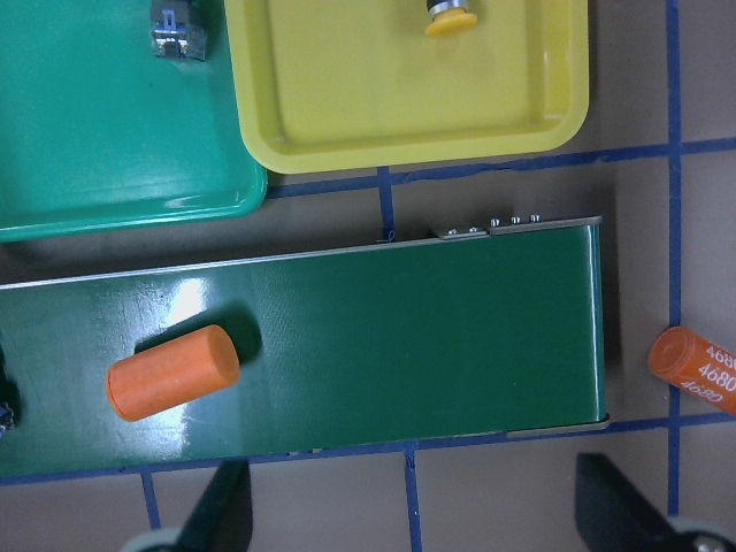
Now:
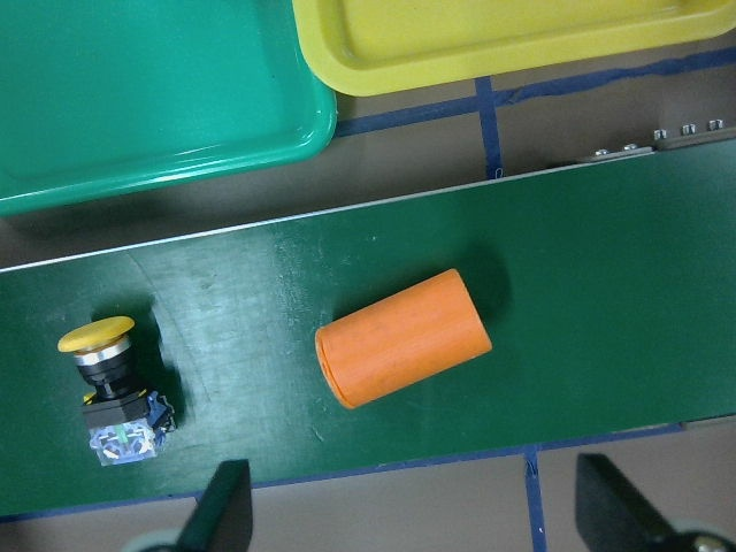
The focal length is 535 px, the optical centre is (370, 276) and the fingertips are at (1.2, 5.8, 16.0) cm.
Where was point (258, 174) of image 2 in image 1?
[202, 224]
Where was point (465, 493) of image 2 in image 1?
[357, 481]
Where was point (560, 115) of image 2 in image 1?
[440, 194]
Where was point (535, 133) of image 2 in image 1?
[420, 207]
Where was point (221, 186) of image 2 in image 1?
[174, 232]
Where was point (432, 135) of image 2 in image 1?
[343, 202]
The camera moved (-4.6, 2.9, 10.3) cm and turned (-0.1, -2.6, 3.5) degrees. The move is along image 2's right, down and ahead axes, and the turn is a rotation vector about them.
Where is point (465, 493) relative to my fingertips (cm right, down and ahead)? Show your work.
Same point in image 1: (357, 481)
Lens distortion: small
Corrected for the turn = (357, 481) rotated by (0.1, 2.6, -3.5) degrees = (394, 480)
Parallax in x = 394 - 465 = -71 px
Pixels from centre = 394 - 370 = 24 px
Depth = (focal length * move right - pixels from centre * move ahead) / parallax = (535 * (-4.6) - 24 * 10.3) / (-71) = (-2461 - 247.2) / (-71) = -2708.2 / (-71) = 38.1 cm
Right of the camera = (x - centre x) * depth / focal length = (465 - 370) * 38.1 / 535 = 6.8 cm
Down from the camera = (y - centre y) * depth / focal length = (493 - 276) * 38.1 / 535 = 15.5 cm
Offset = (right, down, depth) - fingertips = (6.8, 15.5, 38.1) - (1.2, 5.8, 16.0) = (5.6, 9.7, 22.1) cm
Is that point where the fingertips would close? no
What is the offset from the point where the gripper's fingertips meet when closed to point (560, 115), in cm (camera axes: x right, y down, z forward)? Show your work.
Same point in image 1: (440, 194)
Lens distortion: small
Corrected for the turn = (440, 194) rotated by (0.1, 2.6, -3.5) degrees = (460, 188)
Parallax in x = 460 - 560 = -100 px
Pixels from centre = 460 - 370 = 90 px
Depth = (focal length * move right - pixels from centre * move ahead) / parallax = (535 * (-4.6) - 90 * 10.3) / (-100) = (-2461 - 927) / (-100) = -3388 / (-100) = 33.9 cm
Right of the camera = (x - centre x) * depth / focal length = (560 - 370) * 33.9 / 535 = 12.0 cm
Down from the camera = (y - centre y) * depth / focal length = (115 - 276) * 33.9 / 535 = -10.2 cm
Offset = (right, down, depth) - fingertips = (12.0, -10.2, 33.9) - (1.2, 5.8, 16.0) = (10.8, -16.0, 17.9) cm
Is that point where the fingertips would close? no
